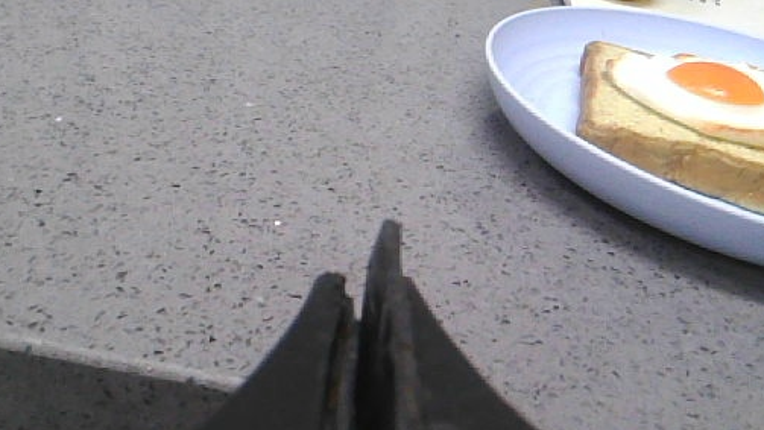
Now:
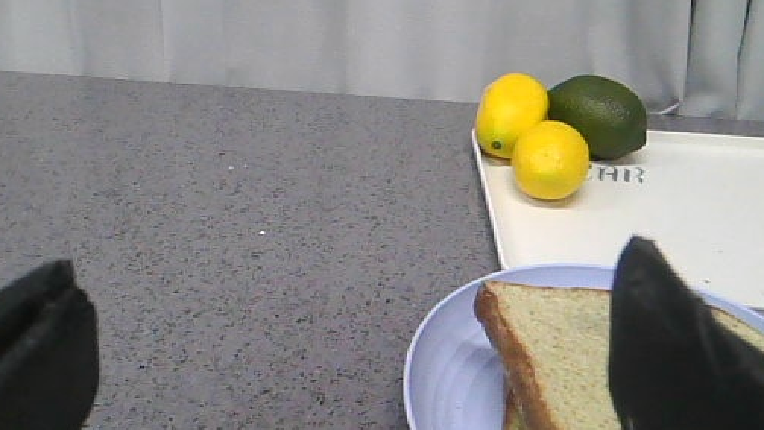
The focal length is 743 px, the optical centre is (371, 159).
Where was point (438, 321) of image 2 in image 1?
[518, 26]
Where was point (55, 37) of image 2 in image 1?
out of view
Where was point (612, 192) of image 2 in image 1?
[687, 6]
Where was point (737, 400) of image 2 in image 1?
on the gripper
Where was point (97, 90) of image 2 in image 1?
out of view
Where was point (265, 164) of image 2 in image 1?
out of view
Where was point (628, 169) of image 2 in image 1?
out of view
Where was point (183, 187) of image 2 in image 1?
out of view
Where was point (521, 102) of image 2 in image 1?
out of view
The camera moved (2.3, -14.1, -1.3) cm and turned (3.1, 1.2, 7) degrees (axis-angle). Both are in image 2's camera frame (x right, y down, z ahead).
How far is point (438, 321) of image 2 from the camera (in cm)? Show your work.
Same point in image 1: (518, 26)
Lens distortion: small
With the camera's turn undone = (518, 26) rotated by (-3.1, -1.2, -7) degrees = (486, 52)
Parallax in y = 52 − 321 = -269 px
Pixels from centre = 52 − 159 = -107 px
Depth = (focal length × move down − pixels from centre × move ahead) / parallax = (743 × (-14.1) − (-107) × (-1.3)) / (-269) = (-10476.3 − 139.1) / (-269) = -10615.4 / (-269) = 39.5 cm
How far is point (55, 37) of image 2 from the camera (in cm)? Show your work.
Same point in image 1: out of view, so can't triangulate
Depth ≈ 74.4 cm
